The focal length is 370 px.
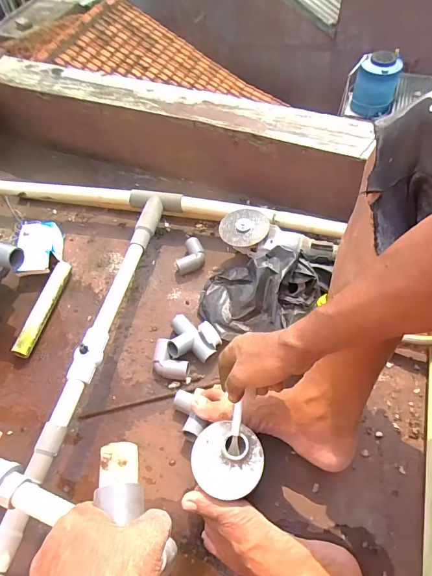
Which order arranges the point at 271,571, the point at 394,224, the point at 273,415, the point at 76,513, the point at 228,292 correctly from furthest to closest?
the point at 228,292
the point at 273,415
the point at 271,571
the point at 394,224
the point at 76,513

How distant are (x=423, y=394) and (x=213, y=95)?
0.722m

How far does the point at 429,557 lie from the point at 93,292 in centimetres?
70.8

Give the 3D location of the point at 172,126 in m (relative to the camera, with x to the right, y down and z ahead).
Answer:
(-0.096, -0.353, 0.818)

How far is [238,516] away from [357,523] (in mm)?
192

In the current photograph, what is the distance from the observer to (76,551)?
241 millimetres

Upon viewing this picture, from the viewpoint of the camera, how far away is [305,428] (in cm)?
53.1

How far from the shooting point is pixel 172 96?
0.833 m

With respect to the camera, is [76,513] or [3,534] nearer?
[76,513]

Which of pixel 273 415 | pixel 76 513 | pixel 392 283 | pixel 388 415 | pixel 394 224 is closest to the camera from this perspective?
pixel 76 513

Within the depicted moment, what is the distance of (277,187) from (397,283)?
572 mm

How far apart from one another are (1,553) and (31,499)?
9.8 centimetres

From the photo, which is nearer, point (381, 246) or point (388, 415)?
point (381, 246)

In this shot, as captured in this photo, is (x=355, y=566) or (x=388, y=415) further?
(x=388, y=415)

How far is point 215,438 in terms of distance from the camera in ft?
1.772

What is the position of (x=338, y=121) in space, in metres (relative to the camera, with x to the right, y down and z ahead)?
(0.244, -0.332, 0.748)

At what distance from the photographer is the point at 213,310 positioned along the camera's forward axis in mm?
694

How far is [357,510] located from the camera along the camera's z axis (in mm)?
562

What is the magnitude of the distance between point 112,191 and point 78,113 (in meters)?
0.240

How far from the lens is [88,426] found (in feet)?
2.112

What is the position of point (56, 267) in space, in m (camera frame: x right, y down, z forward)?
(-0.329, -0.042, 0.772)

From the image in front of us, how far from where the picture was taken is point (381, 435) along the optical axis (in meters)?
0.608

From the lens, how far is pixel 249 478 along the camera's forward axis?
1.676ft
